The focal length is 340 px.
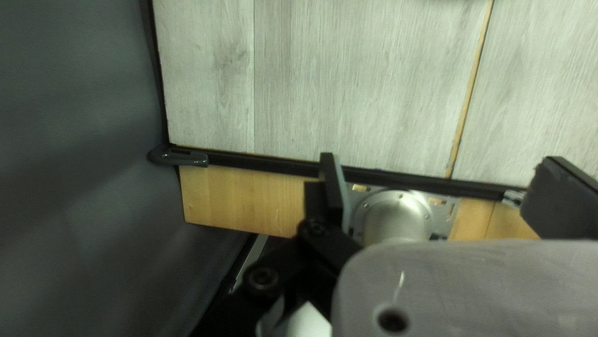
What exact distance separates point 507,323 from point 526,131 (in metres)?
0.492

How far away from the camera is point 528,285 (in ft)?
0.233

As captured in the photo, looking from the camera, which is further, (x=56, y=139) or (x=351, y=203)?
(x=351, y=203)

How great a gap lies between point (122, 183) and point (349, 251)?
0.478m

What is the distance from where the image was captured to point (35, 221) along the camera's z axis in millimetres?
371

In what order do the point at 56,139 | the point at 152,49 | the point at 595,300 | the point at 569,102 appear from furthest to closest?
the point at 152,49 > the point at 569,102 > the point at 56,139 > the point at 595,300

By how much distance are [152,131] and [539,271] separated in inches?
22.25

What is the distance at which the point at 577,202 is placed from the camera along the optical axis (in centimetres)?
12.2

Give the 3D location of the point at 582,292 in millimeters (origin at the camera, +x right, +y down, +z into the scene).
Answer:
(59, 26, 69)

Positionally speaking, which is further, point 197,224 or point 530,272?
point 197,224

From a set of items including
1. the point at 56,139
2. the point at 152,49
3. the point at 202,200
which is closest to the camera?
the point at 56,139

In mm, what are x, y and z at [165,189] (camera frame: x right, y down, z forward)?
(-226, 35, 582)

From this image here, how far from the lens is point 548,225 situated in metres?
0.136

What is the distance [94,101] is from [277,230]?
0.346 metres

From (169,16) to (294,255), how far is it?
1.633 ft

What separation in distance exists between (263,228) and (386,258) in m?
0.541

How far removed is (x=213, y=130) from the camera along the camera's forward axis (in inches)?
21.65

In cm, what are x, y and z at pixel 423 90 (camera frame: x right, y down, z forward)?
(17.8, -10.9, 46.7)

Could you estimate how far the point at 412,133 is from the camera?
0.492 meters

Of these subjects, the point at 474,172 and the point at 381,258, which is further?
the point at 474,172

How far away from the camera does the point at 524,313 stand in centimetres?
6.5

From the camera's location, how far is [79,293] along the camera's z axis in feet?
1.380

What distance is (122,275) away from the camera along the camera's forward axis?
487mm
